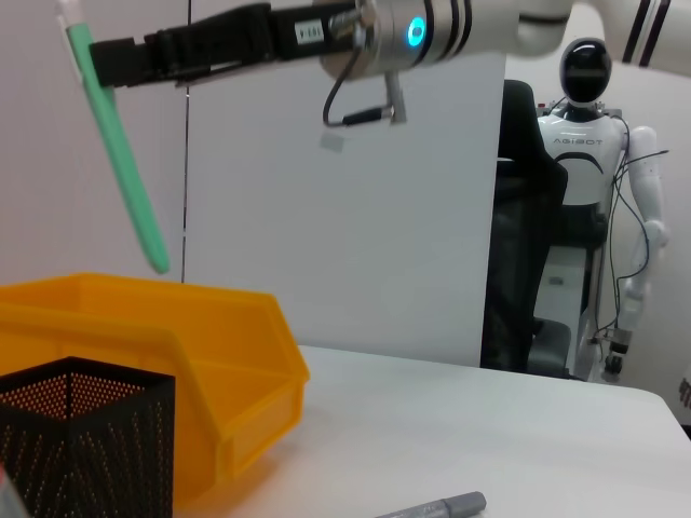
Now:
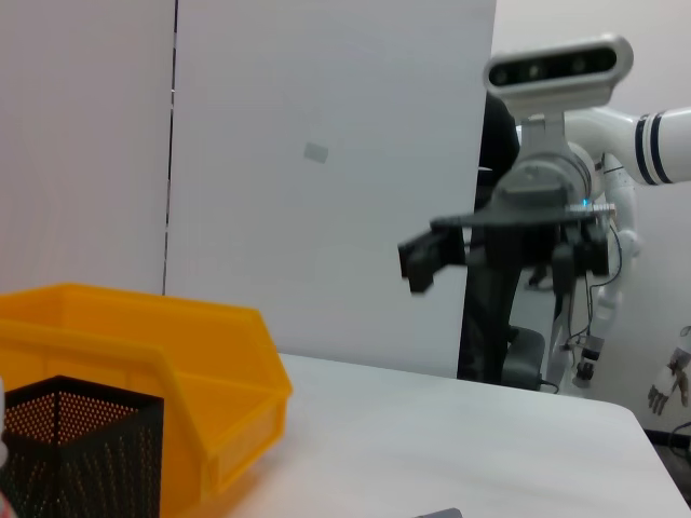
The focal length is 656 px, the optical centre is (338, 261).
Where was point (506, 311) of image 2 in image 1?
[531, 302]
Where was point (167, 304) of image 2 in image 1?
[184, 291]
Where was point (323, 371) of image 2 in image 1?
[343, 361]
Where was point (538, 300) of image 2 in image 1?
[563, 294]
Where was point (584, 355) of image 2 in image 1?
[612, 349]
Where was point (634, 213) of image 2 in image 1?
[660, 203]
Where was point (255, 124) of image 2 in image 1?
[270, 114]
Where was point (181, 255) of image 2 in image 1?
[200, 248]
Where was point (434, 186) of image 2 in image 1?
[453, 171]
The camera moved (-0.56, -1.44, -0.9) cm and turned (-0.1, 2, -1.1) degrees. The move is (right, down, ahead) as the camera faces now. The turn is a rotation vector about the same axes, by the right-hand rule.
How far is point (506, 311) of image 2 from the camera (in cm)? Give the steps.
Same point in image 1: (531, 302)
Lens distortion: small
Corrected for the turn = (531, 302) rotated by (0.1, -2, 1.1) degrees = (506, 304)
Disparity in y = 304 − 311 = -7 px, too small to triangulate
Depth ≈ 147.1 cm
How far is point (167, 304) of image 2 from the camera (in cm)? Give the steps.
Same point in image 1: (184, 291)
Lens distortion: small
Corrected for the turn = (184, 291) rotated by (0.1, -2, 1.1) degrees = (159, 287)
Disparity in y = 287 − 304 = -17 px
Pixels from centre = 287 − 261 = 26 px
Depth = (focal length × move down − pixels from centre × move ahead) / disparity = (656 × (-1.44) − 26 × (-0.9)) / (-17) = (-944.64 − (-23.4)) / (-17) = -921.24 / (-17) = 54.2 cm
